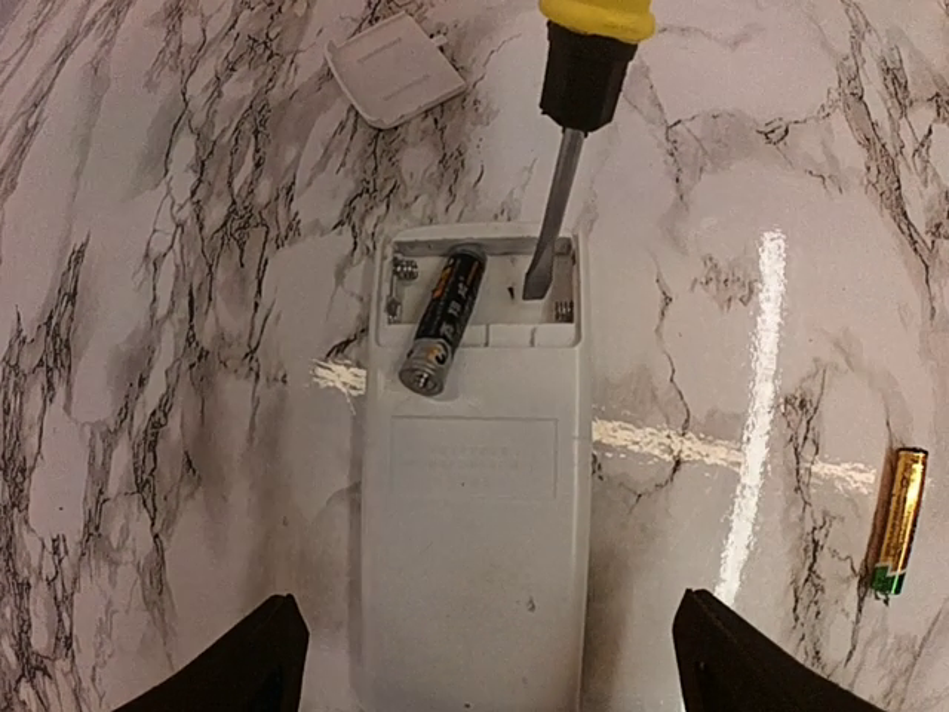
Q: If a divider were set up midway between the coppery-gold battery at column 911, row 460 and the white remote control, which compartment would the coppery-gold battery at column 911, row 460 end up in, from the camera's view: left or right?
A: right
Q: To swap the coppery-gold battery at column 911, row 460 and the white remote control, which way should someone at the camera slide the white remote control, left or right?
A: right
